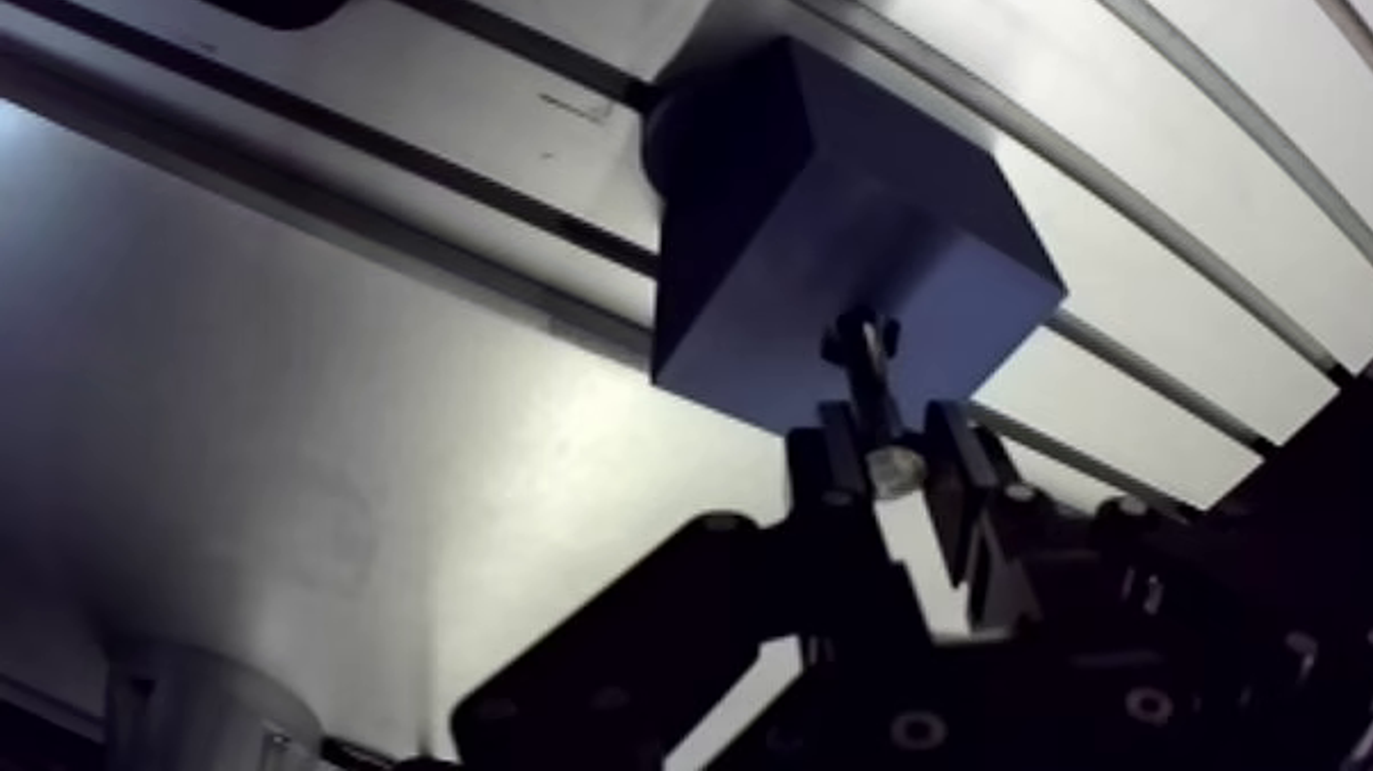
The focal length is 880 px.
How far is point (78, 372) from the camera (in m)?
0.281
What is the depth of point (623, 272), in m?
0.278
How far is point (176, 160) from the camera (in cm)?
23.0
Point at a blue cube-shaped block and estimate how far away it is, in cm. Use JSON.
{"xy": [842, 208], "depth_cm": 18.3}
